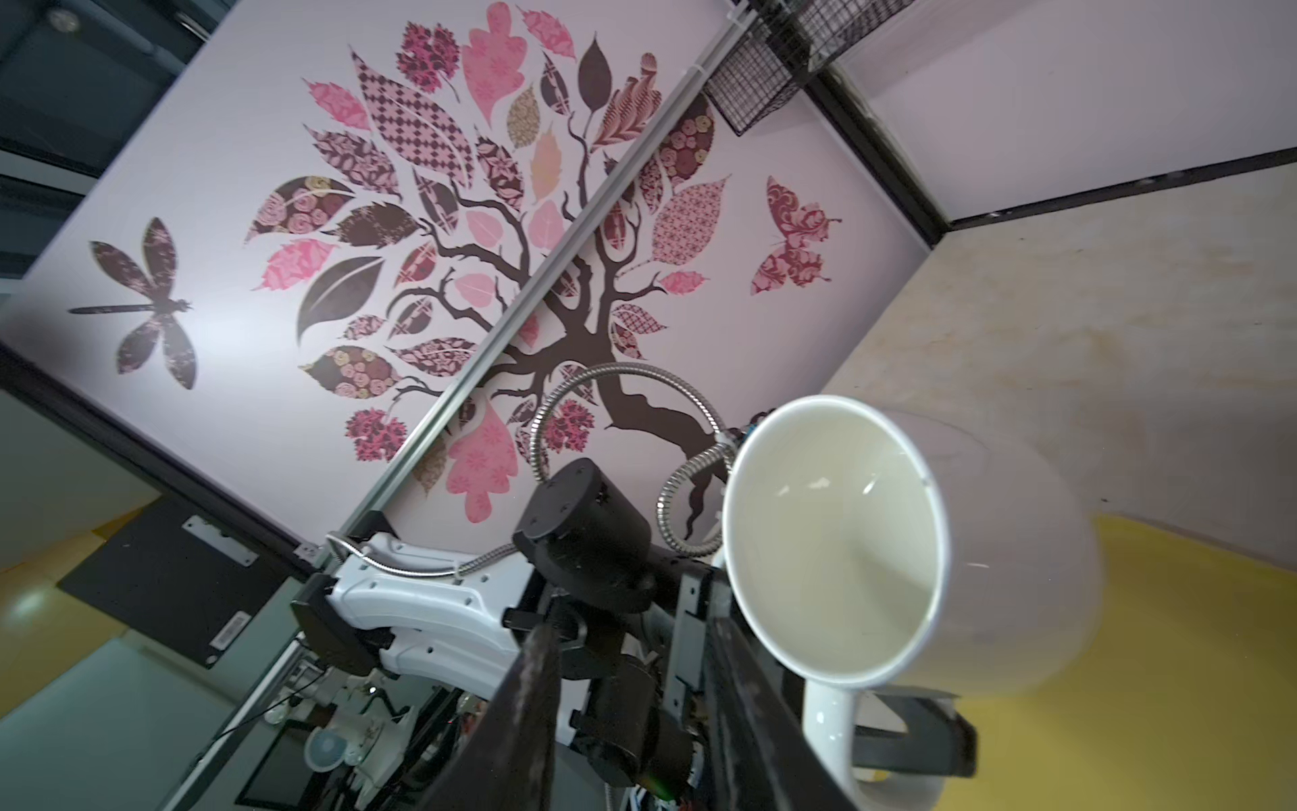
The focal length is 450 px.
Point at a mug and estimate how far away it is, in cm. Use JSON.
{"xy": [853, 508], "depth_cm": 18.0}
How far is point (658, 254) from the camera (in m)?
0.722
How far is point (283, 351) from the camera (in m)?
0.651
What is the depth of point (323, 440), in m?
0.676
